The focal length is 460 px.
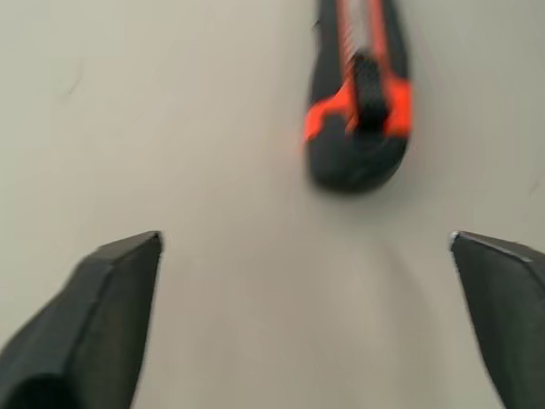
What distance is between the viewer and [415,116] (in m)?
0.18

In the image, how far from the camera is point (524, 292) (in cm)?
7.4

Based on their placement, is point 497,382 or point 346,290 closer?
point 497,382

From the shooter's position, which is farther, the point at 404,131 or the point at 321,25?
the point at 321,25

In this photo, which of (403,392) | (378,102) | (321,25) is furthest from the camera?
(321,25)

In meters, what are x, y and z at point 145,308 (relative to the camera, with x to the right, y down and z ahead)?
(-0.025, 0.021, 0.089)

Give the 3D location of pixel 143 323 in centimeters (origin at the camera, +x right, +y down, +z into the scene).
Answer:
(-2.5, 2.3, 8.6)

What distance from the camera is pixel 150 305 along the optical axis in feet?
0.31

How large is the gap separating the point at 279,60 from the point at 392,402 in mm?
134

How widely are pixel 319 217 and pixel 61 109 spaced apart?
10.7 centimetres

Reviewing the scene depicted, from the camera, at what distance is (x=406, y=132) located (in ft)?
0.51

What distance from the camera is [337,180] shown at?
156mm

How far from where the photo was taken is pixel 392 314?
0.14 m

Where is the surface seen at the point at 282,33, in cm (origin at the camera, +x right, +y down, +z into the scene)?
(0.4, -7.1, 19.3)

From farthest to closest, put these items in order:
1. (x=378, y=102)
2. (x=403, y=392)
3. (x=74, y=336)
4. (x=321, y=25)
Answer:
(x=321, y=25)
(x=378, y=102)
(x=403, y=392)
(x=74, y=336)

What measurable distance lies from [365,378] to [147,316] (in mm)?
72

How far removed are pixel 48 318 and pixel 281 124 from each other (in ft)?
0.41

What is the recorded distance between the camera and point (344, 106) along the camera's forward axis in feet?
0.52

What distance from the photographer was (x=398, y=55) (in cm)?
17.1

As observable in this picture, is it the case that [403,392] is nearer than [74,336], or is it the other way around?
[74,336]

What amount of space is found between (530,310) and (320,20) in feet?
0.48

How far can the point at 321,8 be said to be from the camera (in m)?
0.19

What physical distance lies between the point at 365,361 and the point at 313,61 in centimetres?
11.9
